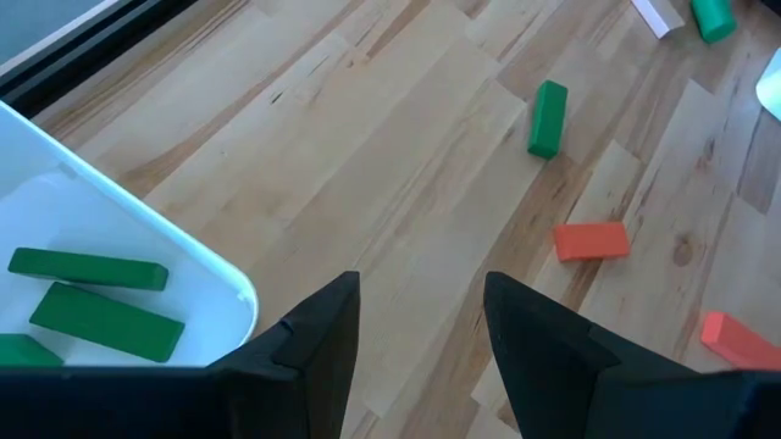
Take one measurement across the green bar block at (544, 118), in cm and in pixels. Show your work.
Actual size ≈ 2.8 cm
Edge pixels: (533, 117), (563, 122)
Size in pixels = √((563 − 533)² + (122 − 117)²) = 30 px
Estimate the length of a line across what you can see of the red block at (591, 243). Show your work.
Actual size ≈ 2.9 cm
Edge pixels: (590, 224), (593, 258)
Size in pixels = √((593 − 590)² + (258 − 224)²) = 34 px
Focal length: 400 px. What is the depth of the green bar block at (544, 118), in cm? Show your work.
Distance from the camera = focal length × actual size ÷ size in pixels = 400 × 2.8 ÷ 30 = 37.3 cm
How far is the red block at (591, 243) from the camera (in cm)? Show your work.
Distance from the camera = focal length × actual size ÷ size in pixels = 400 × 2.9 ÷ 34 = 34.1 cm
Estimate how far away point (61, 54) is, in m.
0.277
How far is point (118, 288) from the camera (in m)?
0.252
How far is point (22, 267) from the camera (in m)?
0.227
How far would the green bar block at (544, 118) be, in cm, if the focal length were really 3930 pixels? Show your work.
Distance from the camera = focal length × actual size ÷ size in pixels = 3930 × 2.8 ÷ 30 = 366.8 cm
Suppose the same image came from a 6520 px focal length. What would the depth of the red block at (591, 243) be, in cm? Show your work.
Distance from the camera = focal length × actual size ÷ size in pixels = 6520 × 2.9 ÷ 34 = 556.1 cm
